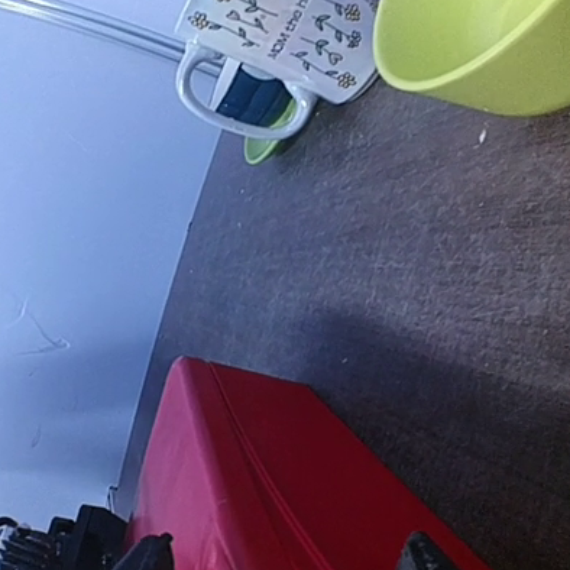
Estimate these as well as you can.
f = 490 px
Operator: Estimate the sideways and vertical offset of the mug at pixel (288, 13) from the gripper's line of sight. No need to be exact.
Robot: right by 1 centimetre and up by 13 centimetres
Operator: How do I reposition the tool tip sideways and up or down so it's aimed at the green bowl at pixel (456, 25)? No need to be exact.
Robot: right by 7 centimetres and up by 12 centimetres
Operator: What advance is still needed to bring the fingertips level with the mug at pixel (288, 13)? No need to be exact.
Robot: 21 centimetres
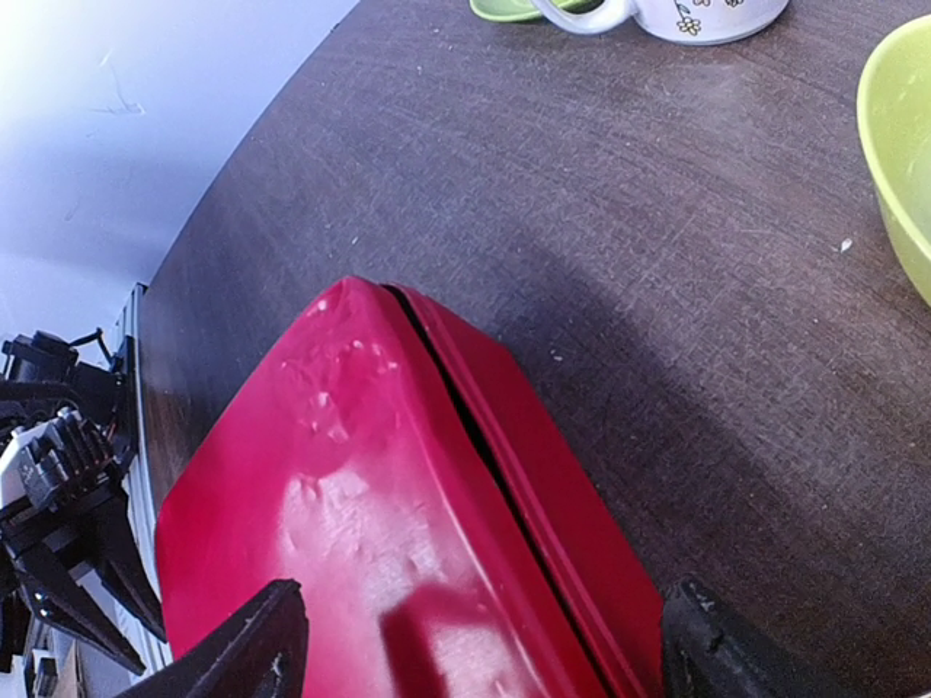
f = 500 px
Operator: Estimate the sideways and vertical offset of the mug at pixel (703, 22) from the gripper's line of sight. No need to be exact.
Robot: right by 10 centimetres and up by 15 centimetres
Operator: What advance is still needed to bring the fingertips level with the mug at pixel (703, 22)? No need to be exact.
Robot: 15 centimetres
